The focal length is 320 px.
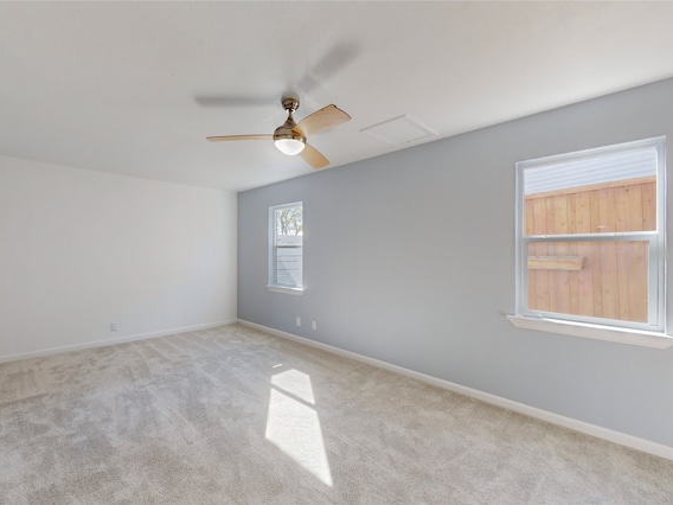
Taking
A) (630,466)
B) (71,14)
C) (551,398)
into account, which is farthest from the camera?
(551,398)

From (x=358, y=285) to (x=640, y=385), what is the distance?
2553mm

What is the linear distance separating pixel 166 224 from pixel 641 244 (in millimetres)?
5607

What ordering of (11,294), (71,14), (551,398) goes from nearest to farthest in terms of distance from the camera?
(71,14), (551,398), (11,294)

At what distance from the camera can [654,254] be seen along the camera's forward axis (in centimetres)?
220

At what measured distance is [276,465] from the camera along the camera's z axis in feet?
6.46

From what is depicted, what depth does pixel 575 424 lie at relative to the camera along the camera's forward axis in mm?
2416

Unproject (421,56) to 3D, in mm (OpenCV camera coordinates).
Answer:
(498, -1163, 1882)

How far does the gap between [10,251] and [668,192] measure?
6.34m

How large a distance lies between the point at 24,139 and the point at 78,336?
8.31 feet

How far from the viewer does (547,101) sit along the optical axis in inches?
95.8

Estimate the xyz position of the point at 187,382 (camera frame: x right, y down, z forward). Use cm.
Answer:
(-152, 132, 318)

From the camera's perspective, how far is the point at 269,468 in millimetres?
1935

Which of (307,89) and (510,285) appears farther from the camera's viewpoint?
(510,285)

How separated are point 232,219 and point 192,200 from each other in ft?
2.63

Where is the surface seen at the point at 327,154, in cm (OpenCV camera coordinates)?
(-11, -114, 366)

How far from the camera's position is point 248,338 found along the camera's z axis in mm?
4796

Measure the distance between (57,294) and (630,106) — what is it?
6184 mm

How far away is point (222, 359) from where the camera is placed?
3.84m

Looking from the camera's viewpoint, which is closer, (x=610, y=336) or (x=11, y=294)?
(x=610, y=336)

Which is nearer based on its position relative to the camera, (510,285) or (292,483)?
(292,483)

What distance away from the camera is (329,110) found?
1907 mm

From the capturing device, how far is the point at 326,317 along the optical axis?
4299mm
